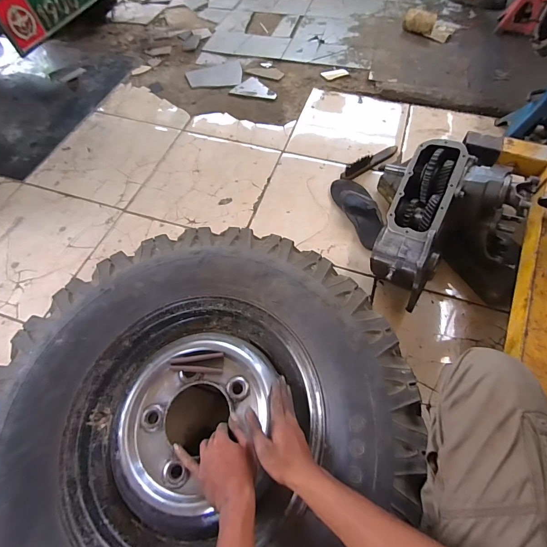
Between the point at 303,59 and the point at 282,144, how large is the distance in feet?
1.697

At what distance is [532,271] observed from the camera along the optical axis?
2.321 ft

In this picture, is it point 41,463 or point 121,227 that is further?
point 121,227

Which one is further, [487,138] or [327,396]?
[487,138]

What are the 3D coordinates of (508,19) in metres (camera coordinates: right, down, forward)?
(1.031, -1.113, 1.306)

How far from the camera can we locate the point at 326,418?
58.8cm

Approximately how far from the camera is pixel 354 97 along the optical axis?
4.052 ft

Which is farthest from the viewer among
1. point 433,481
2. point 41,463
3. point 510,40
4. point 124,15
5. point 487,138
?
point 124,15

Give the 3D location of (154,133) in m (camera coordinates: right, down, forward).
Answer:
(-0.432, -0.518, 1.174)

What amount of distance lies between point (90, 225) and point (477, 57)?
64.04 inches

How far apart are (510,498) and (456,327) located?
1.519ft

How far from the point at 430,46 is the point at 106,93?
1.389 metres

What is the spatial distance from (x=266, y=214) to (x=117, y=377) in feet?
1.864

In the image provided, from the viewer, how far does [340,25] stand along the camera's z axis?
1.438 metres

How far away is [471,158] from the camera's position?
752 millimetres

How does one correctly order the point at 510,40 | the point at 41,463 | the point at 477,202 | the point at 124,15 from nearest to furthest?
the point at 41,463
the point at 477,202
the point at 510,40
the point at 124,15

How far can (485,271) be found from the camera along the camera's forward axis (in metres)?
0.811

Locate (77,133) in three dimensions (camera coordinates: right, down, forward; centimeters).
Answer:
(-71.1, -51.6, 118.1)

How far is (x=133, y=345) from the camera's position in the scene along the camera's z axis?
0.689 m

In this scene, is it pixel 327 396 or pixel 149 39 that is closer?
pixel 327 396

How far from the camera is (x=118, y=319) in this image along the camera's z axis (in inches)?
26.24

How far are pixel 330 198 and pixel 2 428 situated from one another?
35.21 inches

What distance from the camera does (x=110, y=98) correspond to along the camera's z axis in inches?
49.37
